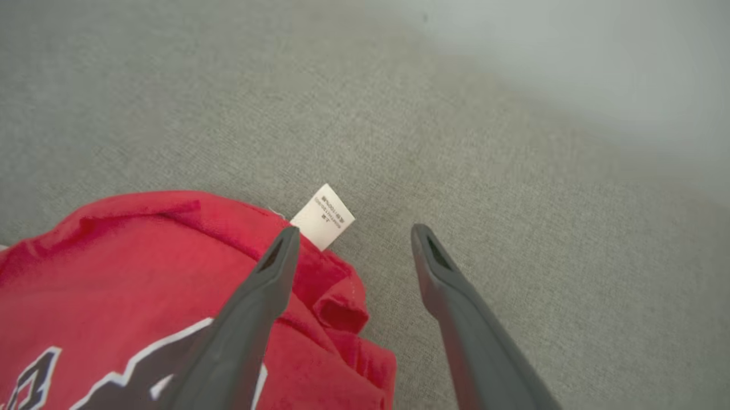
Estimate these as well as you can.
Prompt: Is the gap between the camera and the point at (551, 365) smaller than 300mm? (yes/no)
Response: yes

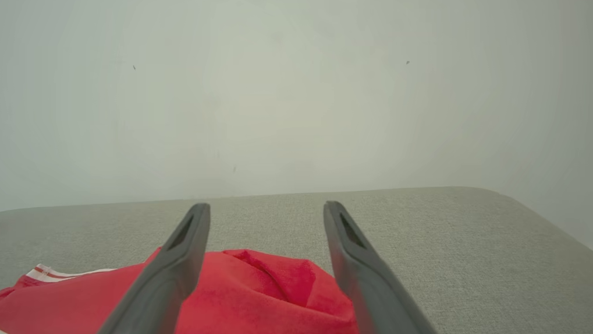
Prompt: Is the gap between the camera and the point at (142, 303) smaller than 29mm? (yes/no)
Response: no

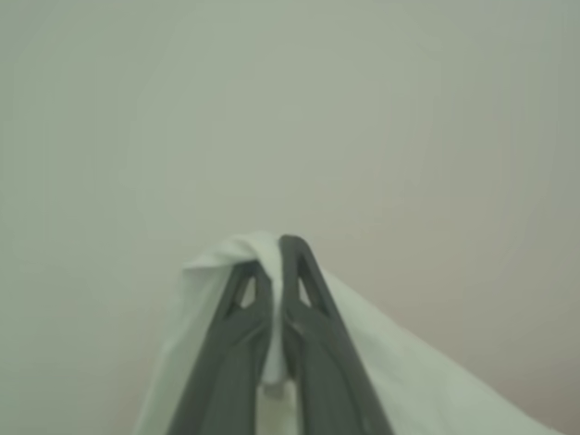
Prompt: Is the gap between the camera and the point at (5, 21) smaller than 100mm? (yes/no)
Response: no

